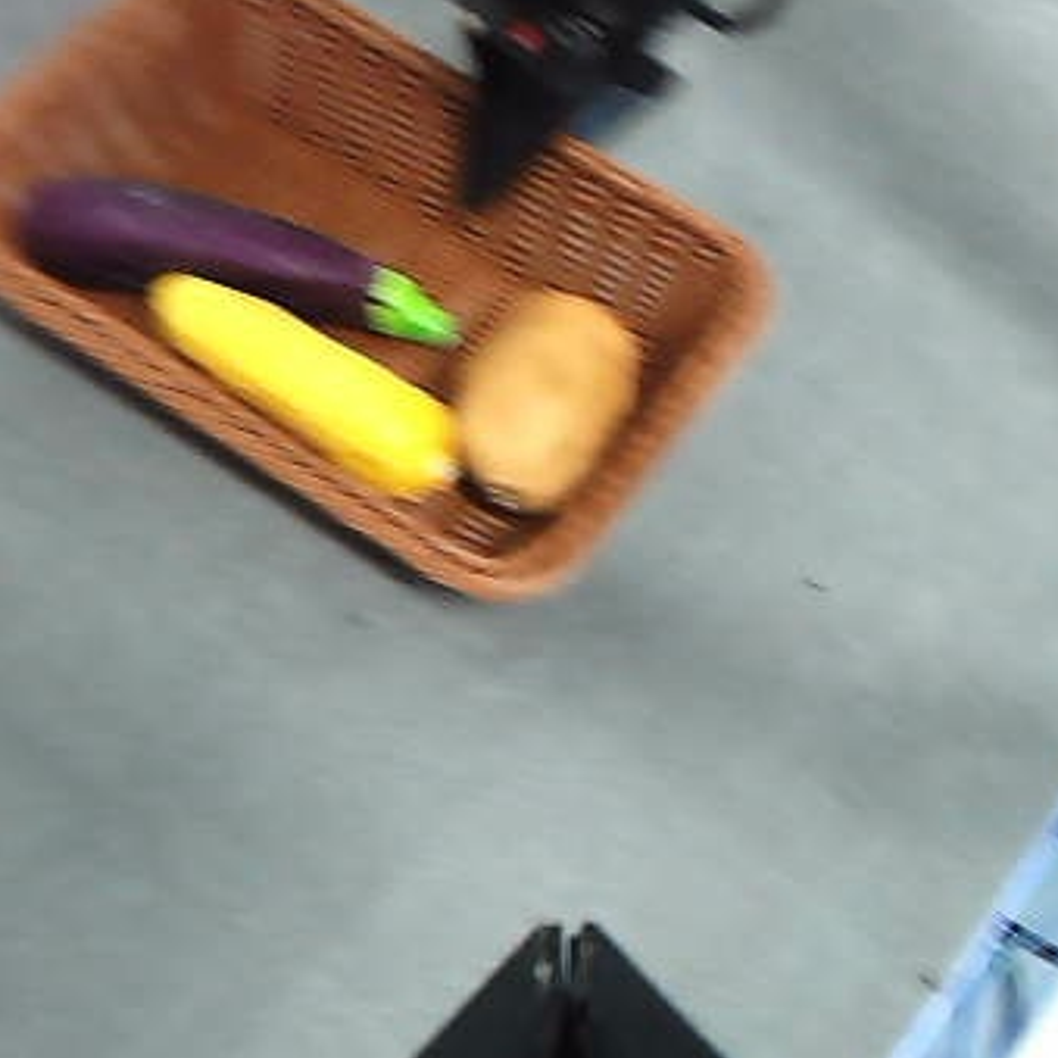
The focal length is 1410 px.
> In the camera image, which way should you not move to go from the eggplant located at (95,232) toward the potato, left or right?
left
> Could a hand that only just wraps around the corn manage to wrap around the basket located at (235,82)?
no
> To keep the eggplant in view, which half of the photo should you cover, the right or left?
right
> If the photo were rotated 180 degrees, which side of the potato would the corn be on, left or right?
right
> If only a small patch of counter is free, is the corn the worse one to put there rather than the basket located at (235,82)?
no
